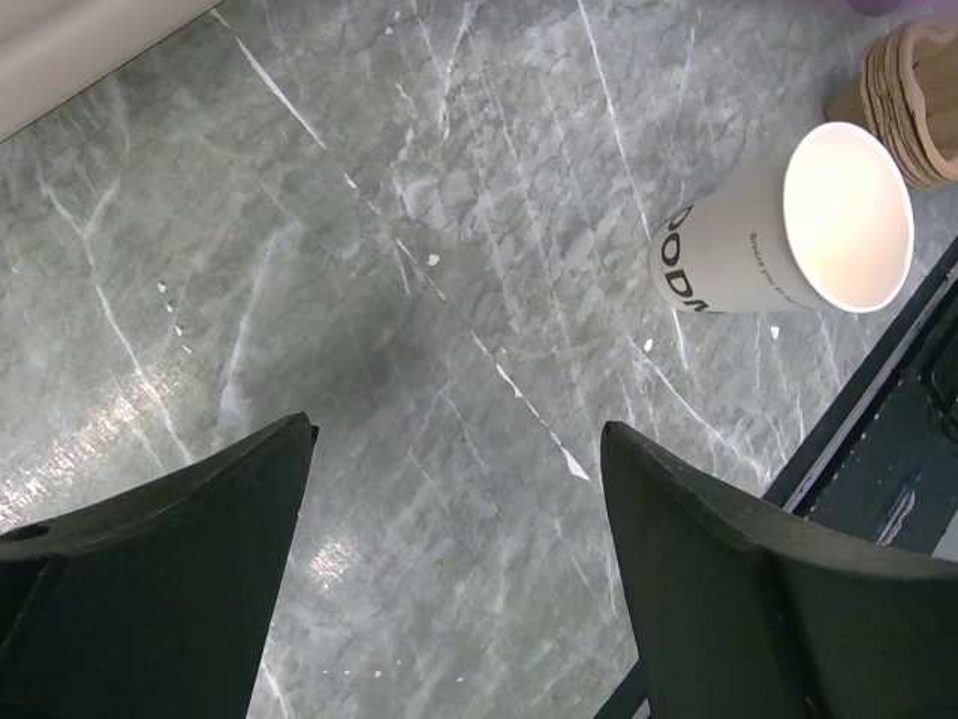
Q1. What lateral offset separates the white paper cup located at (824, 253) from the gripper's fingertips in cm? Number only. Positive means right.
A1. +17.9

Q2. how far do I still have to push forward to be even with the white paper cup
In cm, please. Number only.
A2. 15.0

